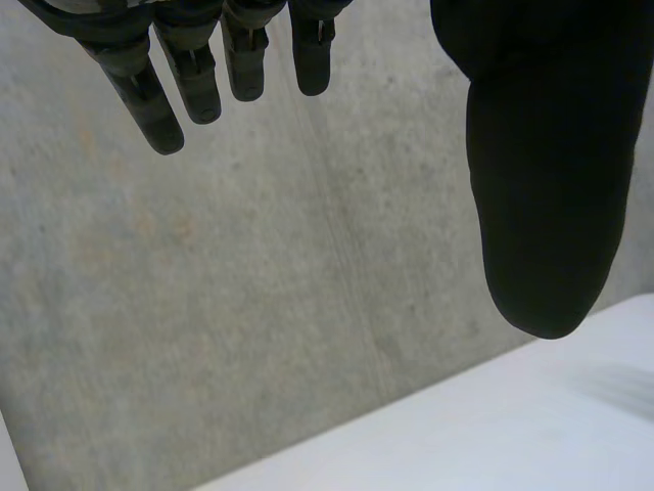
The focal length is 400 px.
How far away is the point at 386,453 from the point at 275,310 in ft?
0.926

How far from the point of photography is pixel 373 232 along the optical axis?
0.733 m

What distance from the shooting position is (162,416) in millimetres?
637

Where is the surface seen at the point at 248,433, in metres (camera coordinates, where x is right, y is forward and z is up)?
(-0.133, 0.671, -0.310)

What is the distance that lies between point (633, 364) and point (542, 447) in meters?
0.266

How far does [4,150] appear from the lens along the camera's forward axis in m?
0.587

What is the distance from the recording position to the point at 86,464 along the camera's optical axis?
1.994 feet

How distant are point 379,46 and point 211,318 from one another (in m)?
0.574

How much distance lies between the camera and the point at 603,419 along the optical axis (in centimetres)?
52.4

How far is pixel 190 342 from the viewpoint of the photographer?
649 mm

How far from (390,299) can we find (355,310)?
72 mm

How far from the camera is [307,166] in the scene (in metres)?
0.703

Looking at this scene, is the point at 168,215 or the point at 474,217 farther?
the point at 474,217

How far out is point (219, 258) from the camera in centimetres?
66.3

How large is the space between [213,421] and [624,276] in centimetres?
90.3

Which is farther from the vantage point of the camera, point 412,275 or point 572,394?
point 412,275

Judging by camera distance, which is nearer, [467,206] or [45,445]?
[45,445]

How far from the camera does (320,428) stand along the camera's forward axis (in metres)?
0.701

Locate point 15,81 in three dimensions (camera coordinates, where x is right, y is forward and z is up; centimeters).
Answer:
(-46.4, 59.1, 24.9)

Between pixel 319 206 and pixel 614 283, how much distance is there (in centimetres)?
68.1

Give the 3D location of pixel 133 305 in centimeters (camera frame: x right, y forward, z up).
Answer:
(-30.6, 62.8, -8.9)
